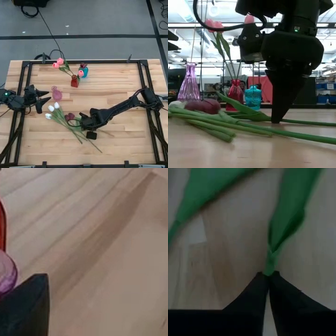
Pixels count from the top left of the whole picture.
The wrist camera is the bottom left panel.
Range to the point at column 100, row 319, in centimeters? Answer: About 35.3 centimeters from the camera.
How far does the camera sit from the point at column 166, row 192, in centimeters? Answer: It's 59.6 centimeters away.
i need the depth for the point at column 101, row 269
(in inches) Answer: Looks like 16.1 inches.
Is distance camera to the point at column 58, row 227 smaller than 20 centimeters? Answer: Nope.
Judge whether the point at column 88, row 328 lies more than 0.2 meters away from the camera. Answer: Yep.
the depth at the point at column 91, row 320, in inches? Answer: Estimated at 13.7 inches.
